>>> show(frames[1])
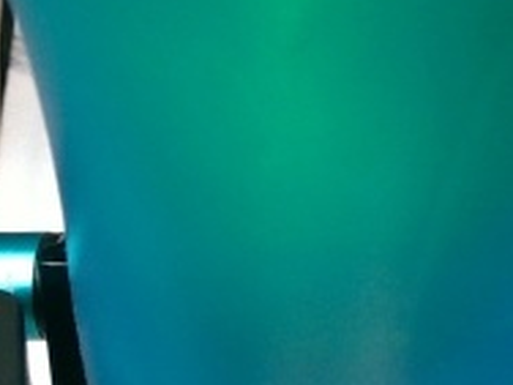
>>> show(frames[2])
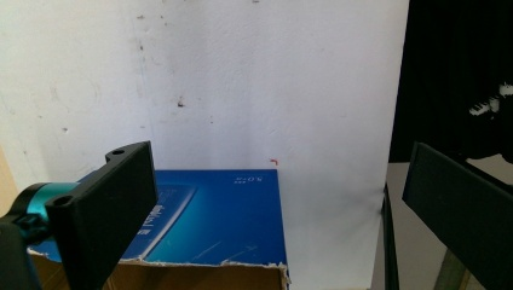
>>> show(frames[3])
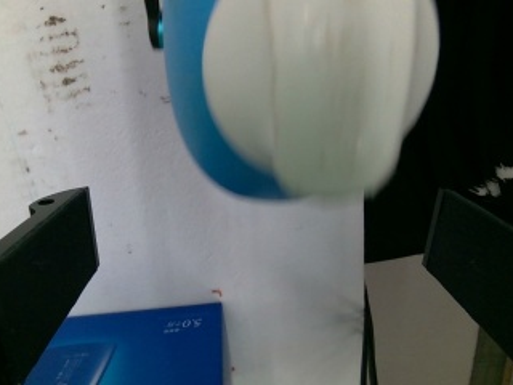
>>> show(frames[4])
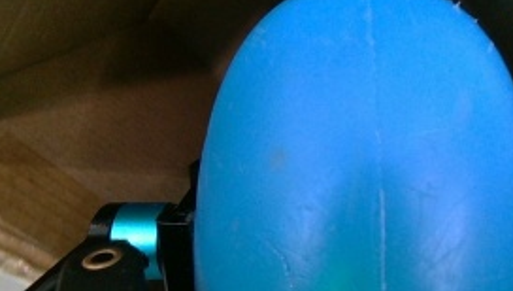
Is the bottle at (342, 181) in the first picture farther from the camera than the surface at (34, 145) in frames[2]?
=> no
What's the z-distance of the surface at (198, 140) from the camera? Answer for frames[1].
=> 1.8 inches
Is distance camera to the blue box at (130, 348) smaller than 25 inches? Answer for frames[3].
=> yes
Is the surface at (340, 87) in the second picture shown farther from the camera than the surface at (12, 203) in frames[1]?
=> yes
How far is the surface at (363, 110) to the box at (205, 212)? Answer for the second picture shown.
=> 8.6 inches
